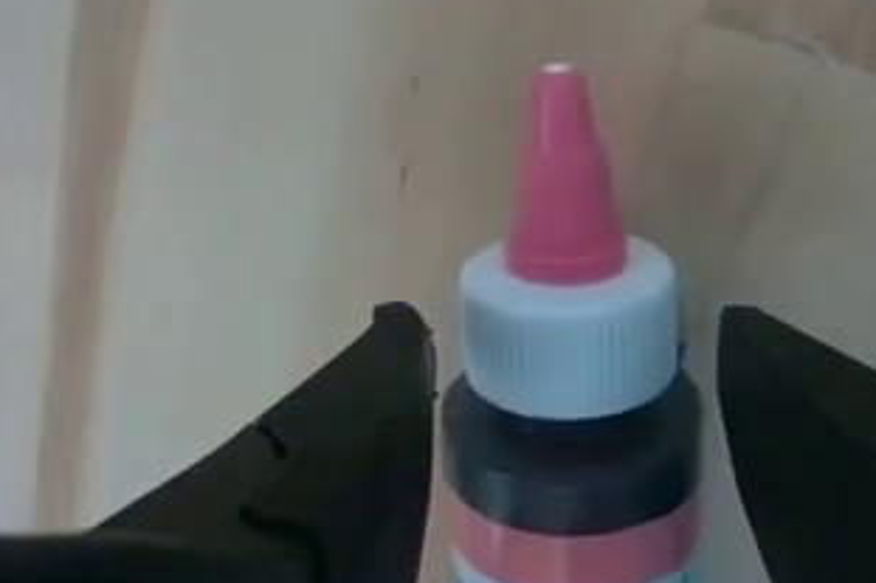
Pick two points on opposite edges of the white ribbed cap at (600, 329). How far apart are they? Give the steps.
Physical size ≈ 2.4 cm
Endpoints: (464, 332), (678, 328)
Size in pixels = √((678 − 464)² + (332 − 328)²) = 214 px
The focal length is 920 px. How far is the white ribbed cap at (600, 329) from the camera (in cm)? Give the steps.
Depth = focal length × physical size ÷ size in pixels = 920 × 2.4 ÷ 214 = 10.3 cm
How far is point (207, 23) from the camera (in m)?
0.131
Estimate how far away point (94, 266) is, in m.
0.148
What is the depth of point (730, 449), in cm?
10.0
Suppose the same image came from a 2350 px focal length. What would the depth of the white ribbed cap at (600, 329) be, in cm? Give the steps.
Depth = focal length × physical size ÷ size in pixels = 2350 × 2.4 ÷ 214 = 26.4 cm
